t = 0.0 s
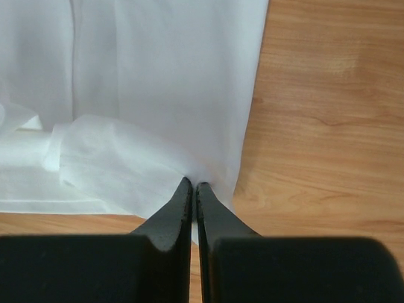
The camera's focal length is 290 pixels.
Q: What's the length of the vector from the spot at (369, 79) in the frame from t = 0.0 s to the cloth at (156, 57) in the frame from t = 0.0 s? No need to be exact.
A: 161 mm.
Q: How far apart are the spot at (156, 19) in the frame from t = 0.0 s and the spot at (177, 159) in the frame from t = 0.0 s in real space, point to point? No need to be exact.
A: 116 mm.
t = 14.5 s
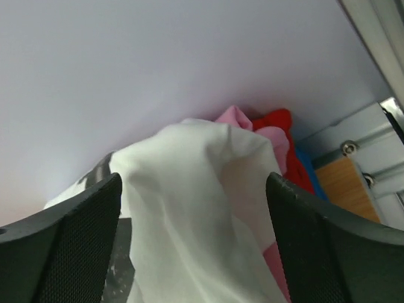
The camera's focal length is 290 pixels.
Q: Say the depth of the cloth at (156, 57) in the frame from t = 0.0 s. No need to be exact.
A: 225 mm.
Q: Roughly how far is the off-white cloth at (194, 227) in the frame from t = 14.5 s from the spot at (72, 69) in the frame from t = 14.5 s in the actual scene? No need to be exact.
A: 105 mm.
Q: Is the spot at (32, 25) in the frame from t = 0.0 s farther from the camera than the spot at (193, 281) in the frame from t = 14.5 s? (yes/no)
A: Yes.
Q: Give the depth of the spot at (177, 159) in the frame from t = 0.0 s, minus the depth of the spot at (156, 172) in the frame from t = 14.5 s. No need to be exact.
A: 27 mm.
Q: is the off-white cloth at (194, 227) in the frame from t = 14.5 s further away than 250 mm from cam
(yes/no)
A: No.
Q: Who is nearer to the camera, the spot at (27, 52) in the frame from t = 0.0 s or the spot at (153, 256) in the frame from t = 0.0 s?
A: The spot at (153, 256) in the frame from t = 0.0 s.
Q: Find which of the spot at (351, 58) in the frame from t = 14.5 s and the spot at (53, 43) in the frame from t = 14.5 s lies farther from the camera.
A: The spot at (351, 58) in the frame from t = 14.5 s.
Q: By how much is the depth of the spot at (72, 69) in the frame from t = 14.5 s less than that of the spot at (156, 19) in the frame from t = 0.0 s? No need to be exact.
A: 60 mm.
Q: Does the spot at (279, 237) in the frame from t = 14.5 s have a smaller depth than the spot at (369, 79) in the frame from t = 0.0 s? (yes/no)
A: Yes.
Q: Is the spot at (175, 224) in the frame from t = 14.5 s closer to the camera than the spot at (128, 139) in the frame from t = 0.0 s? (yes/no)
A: Yes.
